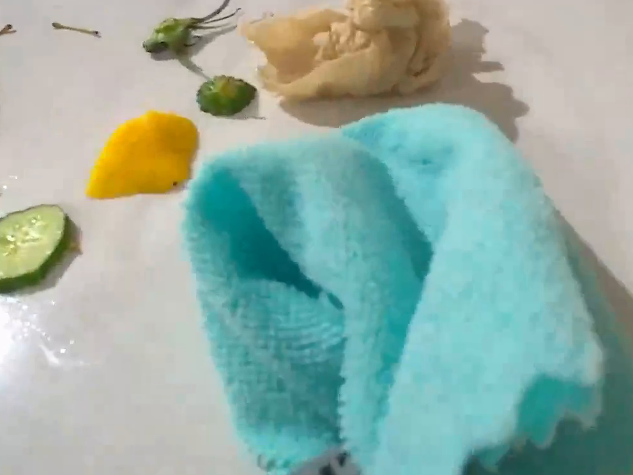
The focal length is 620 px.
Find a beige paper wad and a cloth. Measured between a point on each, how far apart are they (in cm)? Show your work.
Beige paper wad: pixel (356, 47), depth: about 19.6 cm
Cloth: pixel (381, 275), depth: about 11.6 cm
Difference across the image: about 7.5 cm
Depth difference = 19.6 - 11.6 = 8.0 cm
Distance = sqrt(difference across the image^2 + depth difference^2) = sqrt(7.5^2 + 8.0^2) = 11.0 cm
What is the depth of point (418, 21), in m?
0.197
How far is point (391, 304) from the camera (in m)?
0.114
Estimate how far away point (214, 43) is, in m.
0.243
